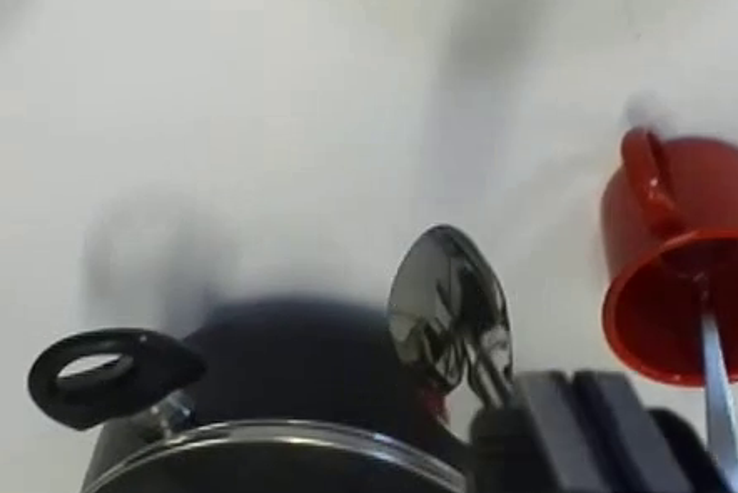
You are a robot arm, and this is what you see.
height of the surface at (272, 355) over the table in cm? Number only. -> 7.1
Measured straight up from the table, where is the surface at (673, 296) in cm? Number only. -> 5.5
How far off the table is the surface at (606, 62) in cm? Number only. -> 0.0
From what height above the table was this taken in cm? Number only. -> 49.9
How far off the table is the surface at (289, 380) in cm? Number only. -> 8.9
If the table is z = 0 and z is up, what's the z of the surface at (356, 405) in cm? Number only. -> 10.3
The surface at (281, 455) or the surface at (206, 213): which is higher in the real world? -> surface at (281, 455)
